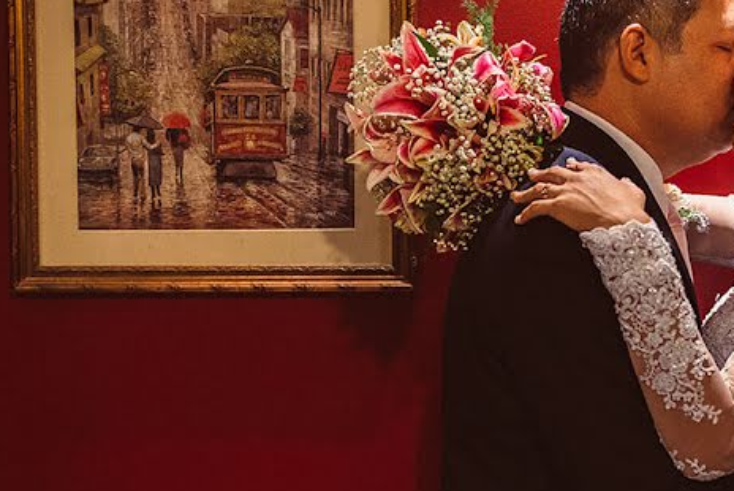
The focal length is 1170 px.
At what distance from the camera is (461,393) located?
2123mm

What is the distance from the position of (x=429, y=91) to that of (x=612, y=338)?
0.58m

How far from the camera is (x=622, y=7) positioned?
2057 millimetres

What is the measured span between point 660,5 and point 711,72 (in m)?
0.16

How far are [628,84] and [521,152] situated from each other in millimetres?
232

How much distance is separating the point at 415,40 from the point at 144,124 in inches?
30.0

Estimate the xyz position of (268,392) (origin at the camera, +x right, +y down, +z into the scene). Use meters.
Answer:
(-0.23, 0.34, 2.77)

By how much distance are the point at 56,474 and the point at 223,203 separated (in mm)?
749

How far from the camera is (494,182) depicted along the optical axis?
216cm

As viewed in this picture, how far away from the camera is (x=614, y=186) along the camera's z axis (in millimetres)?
1951

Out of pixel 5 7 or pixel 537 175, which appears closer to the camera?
pixel 537 175

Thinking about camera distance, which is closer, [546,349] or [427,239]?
[546,349]

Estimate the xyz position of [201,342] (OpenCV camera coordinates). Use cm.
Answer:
(-38, 22, 277)

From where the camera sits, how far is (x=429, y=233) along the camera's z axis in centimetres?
231

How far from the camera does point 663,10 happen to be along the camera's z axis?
2044mm

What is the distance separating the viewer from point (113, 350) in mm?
2785

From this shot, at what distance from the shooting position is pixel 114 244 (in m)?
2.73

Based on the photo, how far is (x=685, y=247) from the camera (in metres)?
2.45

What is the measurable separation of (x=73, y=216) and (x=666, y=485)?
1.49 meters

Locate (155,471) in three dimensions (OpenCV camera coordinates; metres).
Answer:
(-0.49, 0.52, 2.81)

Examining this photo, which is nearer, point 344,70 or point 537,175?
point 537,175
